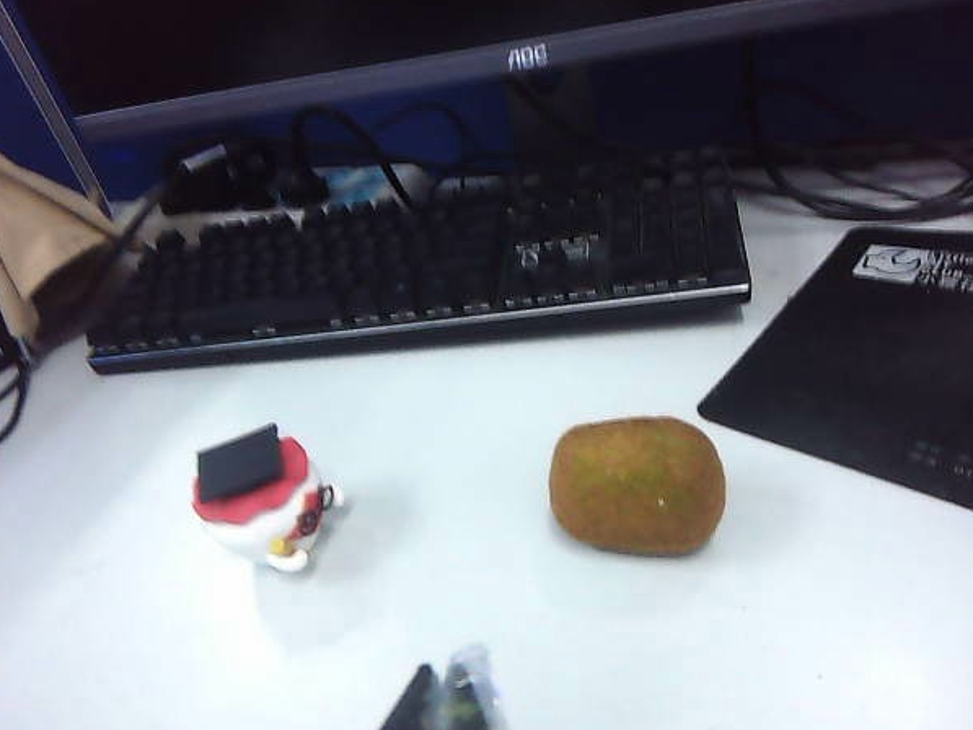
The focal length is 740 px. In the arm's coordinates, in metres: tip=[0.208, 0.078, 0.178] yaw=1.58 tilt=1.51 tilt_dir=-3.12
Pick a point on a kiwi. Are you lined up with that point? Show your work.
Kiwi: at (636, 484)
Going straight down, the gripper lands: below the picture
Error right in the picture ≈ 0.032 m
Error up in the picture ≈ 0.153 m
Picture right, in the arm's axes = (cos(yaw), sin(yaw)) = (cos(1.58), sin(1.58)) = (-0.009, 1.000)
Picture up, in the arm's axes = (-sin(yaw), cos(yaw)) = (-1.000, -0.009)
Move = error right · picture right + error up · picture up = 0.032 · (-0.009, 1.000) + 0.153 · (-1.000, -0.009) = (-0.153, 0.031) m
Target = tip + move = (0.208, 0.078) + (-0.153, 0.031) = (0.055, 0.109) m
Distance to move = √((-0.153)² + 0.031²) = 0.156 m
Lined up (within 0.02 m)? 0.156 ≥ 0.02, so no
